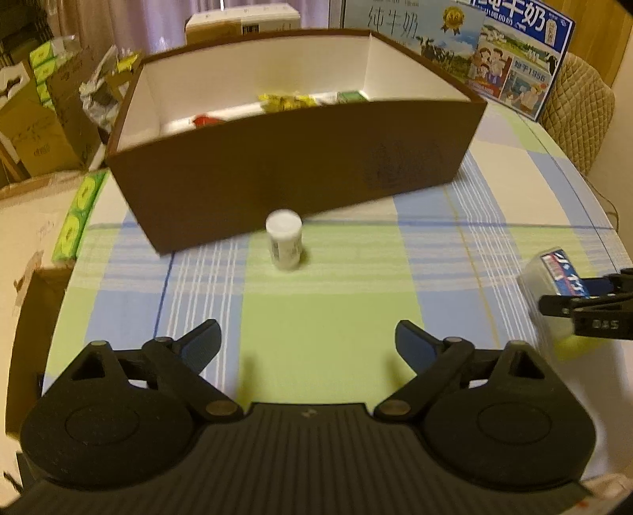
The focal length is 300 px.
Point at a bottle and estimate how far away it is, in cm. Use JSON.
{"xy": [283, 241], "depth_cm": 22.2}
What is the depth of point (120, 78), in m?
0.680
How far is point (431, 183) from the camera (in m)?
0.315
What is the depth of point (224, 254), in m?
0.261
